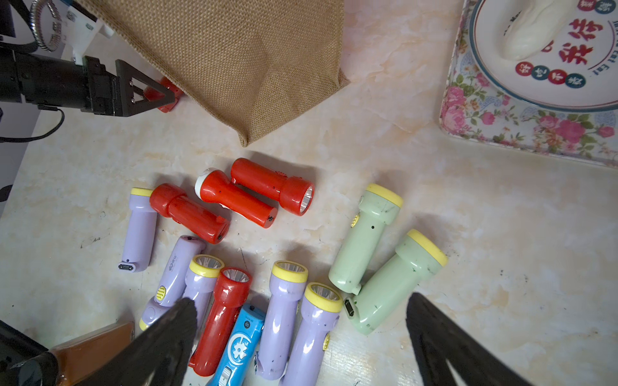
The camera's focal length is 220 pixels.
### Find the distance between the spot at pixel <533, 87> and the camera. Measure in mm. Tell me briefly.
260 mm from the camera.

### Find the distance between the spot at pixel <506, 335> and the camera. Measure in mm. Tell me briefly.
235 mm from the camera.

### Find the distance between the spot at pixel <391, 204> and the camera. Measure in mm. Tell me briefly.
245 mm from the camera.

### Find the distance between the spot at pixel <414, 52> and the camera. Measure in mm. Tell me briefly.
315 mm from the camera.

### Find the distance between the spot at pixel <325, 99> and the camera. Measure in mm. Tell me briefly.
332 mm from the camera.

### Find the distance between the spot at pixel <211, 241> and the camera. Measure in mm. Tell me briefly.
308 mm from the camera.

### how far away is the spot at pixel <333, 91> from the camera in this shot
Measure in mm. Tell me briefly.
Estimated at 329 mm.

